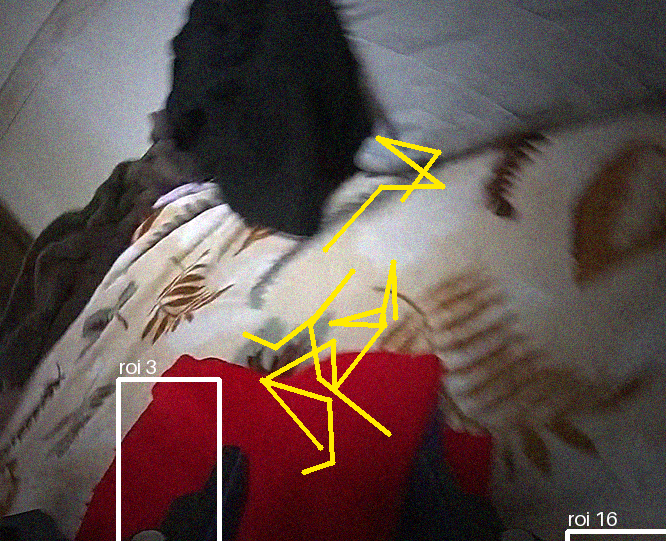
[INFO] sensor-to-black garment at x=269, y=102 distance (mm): 414
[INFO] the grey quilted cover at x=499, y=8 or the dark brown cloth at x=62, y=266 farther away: dark brown cloth
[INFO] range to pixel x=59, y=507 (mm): 286
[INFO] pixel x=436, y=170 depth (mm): 399
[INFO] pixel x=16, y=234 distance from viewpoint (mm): 1032
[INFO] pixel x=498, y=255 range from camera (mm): 271
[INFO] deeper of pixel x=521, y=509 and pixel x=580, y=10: pixel x=580, y=10
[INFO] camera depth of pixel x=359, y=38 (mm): 388
